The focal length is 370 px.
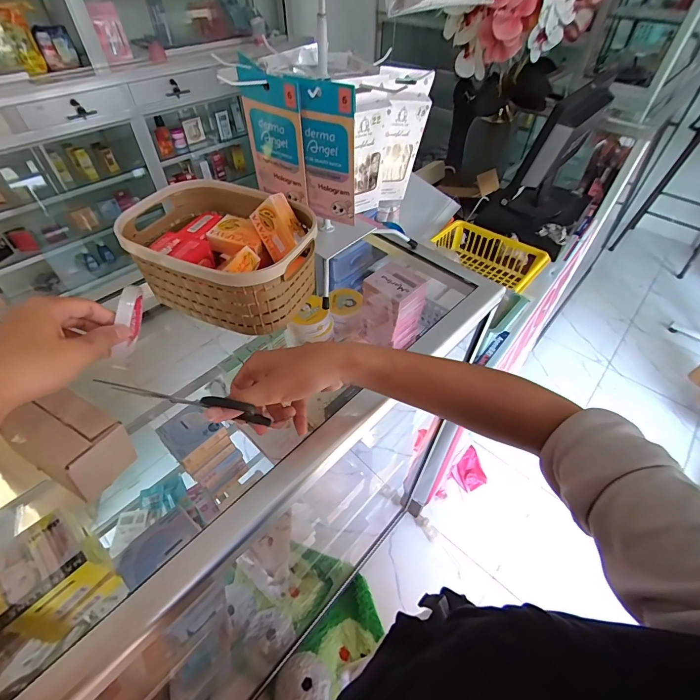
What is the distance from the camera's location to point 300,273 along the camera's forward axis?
43.1cm

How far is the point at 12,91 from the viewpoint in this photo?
1251mm

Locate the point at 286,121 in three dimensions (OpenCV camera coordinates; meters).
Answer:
(-0.066, -0.238, 0.383)

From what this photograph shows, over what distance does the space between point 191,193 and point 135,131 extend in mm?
1329

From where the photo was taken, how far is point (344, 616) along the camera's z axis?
3.492 ft

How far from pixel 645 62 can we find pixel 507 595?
65.61 inches

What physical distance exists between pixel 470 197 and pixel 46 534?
3.661 ft

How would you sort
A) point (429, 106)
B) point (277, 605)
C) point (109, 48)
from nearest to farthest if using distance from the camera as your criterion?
point (429, 106) < point (277, 605) < point (109, 48)

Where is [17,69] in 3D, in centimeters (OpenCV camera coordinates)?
(-112.2, -94.5, 123.6)

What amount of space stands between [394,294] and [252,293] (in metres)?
0.261

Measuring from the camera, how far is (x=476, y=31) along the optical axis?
889mm

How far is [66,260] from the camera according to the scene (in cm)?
153.2

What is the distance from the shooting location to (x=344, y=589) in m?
1.107

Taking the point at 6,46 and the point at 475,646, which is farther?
the point at 6,46

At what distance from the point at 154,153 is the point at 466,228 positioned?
4.386 ft

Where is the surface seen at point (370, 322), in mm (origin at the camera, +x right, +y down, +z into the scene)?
(36, -49, 642)

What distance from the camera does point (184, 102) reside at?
147.3cm

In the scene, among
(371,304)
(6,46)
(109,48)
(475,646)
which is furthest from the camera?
(109,48)

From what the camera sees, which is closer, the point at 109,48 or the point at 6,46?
the point at 6,46

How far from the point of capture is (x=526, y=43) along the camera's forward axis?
858 millimetres

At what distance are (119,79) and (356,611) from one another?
200.6cm

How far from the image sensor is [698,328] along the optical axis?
2.024 metres
